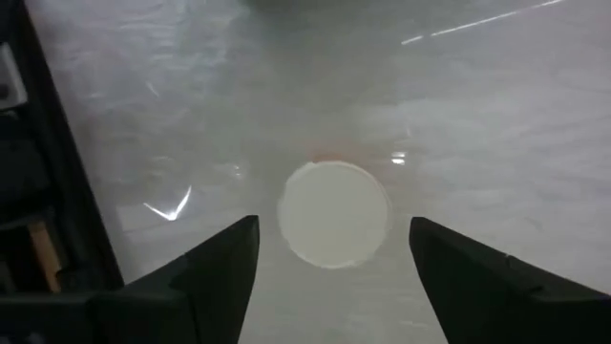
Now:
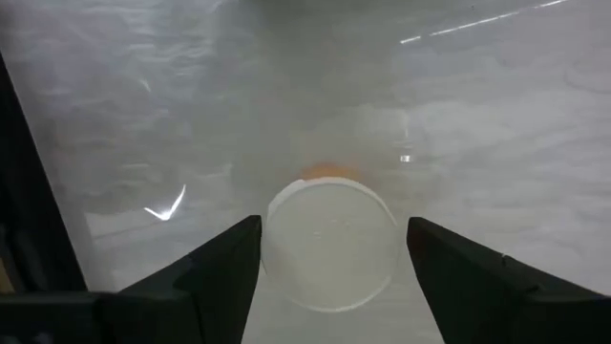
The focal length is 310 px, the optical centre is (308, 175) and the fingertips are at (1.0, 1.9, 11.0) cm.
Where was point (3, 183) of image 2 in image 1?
[52, 175]
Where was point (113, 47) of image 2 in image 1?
[141, 57]
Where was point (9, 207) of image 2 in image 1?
[56, 195]
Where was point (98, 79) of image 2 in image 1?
[128, 85]
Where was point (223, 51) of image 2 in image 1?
[235, 57]
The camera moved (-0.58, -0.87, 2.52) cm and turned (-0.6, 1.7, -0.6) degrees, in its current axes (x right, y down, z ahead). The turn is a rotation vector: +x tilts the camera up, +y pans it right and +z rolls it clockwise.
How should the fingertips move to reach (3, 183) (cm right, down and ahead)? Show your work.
Same point in image 1: (52, 175)
Lens distortion: small
Corrected for the turn = (52, 175) rotated by (0.6, -1.7, 0.6) degrees = (36, 169)
Parallax in x = 36 − 3 = 33 px
Pixels from centre = 36 − 308 = -272 px
Depth = (focal length × move right − pixels from centre × move ahead) ÷ parallax = (310 × (-0.58) − (-272) × 2.52) ÷ 33 = (-179.8 − (-685.44)) ÷ 33 = 505.64 ÷ 33 = 15.3 cm
Right of the camera = (x − centre x) × depth ÷ focal length = (3 − 308) × 15.3 ÷ 310 = -15.1 cm
Down from the camera = (y − centre y) × depth ÷ focal length = (183 − 175) × 15.3 ÷ 310 = 0.4 cm
From the fingertips = (right, down, depth) − fingertips = (-15.1, 0.4, 15.3) − (1.0, 1.9, 11.0) = (-16.1, -1.5, 4.3) cm
Is that point where the fingertips would close? no
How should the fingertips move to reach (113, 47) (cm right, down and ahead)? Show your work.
Same point in image 1: (141, 57)
Lens distortion: small
Corrected for the turn = (141, 57) rotated by (0.6, -1.7, 0.6) degrees = (130, 49)
Parallax in x = 130 − 113 = 17 px
Pixels from centre = 130 − 308 = -178 px
Depth = (focal length × move right − pixels from centre × move ahead) ÷ parallax = (310 × (-0.58) − (-178) × 2.52) ÷ 17 = (-179.8 − (-448.56)) ÷ 17 = 268.76 ÷ 17 = 15.8 cm
Right of the camera ≈ -10.1 cm
Down from the camera ≈ -6.6 cm
From the fingertips = (right, down, depth) − fingertips = (-10.1, -6.6, 15.8) − (1.0, 1.9, 11.0) = (-11.1, -8.5, 4.8) cm
Is that point where the fingertips would close? no
